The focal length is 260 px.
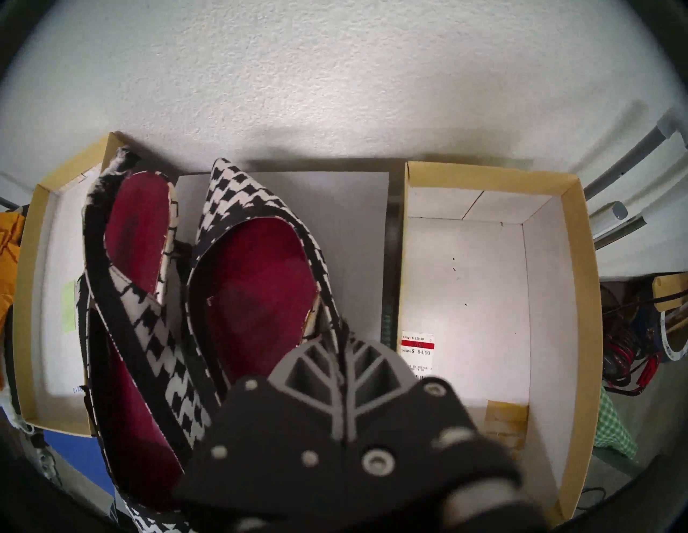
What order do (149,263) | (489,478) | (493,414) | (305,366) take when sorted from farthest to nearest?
(493,414) > (149,263) > (305,366) > (489,478)

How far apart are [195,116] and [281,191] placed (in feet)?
0.413

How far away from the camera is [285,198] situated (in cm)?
18.7

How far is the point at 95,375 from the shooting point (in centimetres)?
12.2

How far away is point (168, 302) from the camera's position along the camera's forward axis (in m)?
0.141

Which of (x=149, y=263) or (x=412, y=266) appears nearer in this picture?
(x=149, y=263)

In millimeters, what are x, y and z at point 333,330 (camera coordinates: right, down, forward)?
(-3, 30, 111)

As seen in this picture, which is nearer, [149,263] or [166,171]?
[149,263]

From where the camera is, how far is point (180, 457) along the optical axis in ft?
0.354

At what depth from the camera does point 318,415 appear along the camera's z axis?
68mm

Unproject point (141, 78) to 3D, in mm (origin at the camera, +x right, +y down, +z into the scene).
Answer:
(-160, -147, 171)

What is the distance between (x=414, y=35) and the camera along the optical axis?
0.475ft

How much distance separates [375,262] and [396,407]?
10.3 cm

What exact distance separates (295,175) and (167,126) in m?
0.159

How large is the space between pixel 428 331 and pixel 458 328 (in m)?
0.030

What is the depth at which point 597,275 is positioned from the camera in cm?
15.6

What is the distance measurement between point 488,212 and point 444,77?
139 mm

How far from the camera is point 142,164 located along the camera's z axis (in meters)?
0.293

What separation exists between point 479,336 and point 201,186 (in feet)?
0.919

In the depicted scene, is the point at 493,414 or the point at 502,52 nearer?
the point at 502,52

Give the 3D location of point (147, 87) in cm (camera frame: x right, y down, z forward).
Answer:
(-16.0, -14.4, 18.2)

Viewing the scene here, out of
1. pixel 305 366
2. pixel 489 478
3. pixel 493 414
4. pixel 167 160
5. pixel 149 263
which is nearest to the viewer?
pixel 489 478

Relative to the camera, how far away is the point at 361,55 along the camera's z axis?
163 mm
